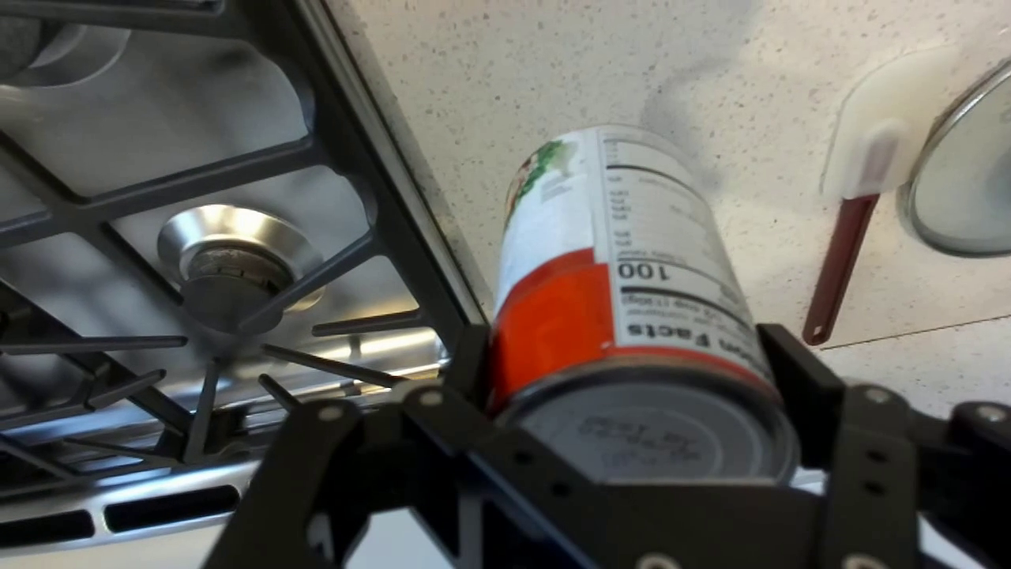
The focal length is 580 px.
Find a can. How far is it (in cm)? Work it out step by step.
Pixel: (624, 253)
Edges: (494, 301), (747, 304)
Size in pixels = √((747 − 494)² + (304 − 301)²) = 253 px
True size ≈ 6.5 cm
Distance from the camera = focal length × true size / size in pixels = 580 × 6.5 / 253 = 14.9 cm
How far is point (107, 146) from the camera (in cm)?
33.4
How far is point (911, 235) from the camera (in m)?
0.39
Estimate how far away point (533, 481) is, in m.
0.09
